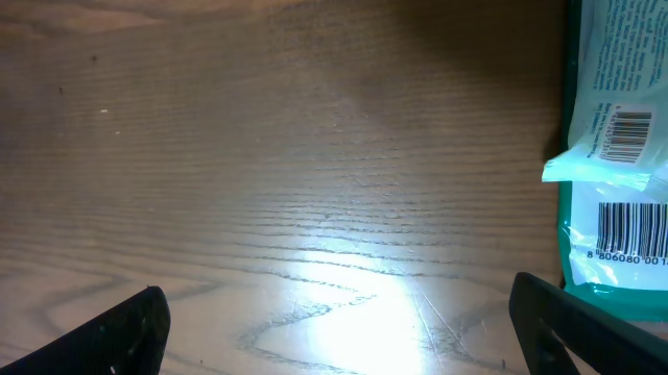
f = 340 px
fingertips to the teal packet at (613, 217), forward component along the gripper's pointing direction only?
About 7.7 cm, forward only.

Tell me the sideways offset of the teal packet at (613, 217) relative to the end effector.
My estimate is 14.2 cm to the right.

